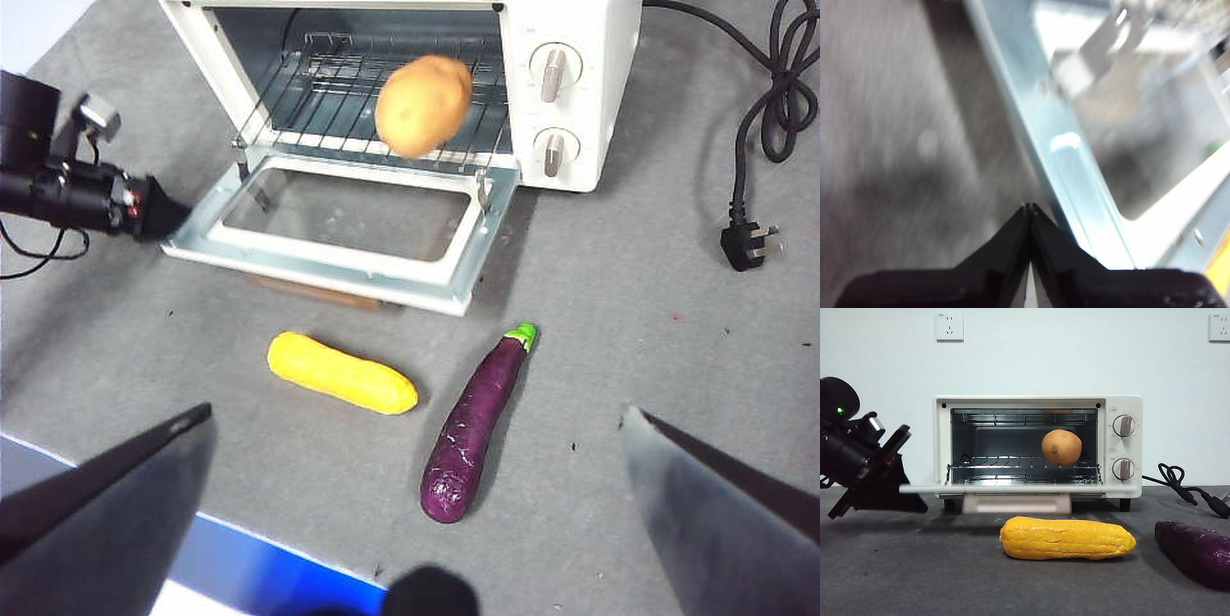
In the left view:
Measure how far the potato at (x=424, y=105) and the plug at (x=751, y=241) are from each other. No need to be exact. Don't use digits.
twenty-seven centimetres
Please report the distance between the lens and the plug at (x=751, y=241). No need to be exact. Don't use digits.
forty-four centimetres
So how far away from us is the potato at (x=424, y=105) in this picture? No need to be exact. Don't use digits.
forty-four centimetres
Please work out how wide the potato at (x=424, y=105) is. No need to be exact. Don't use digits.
nine centimetres
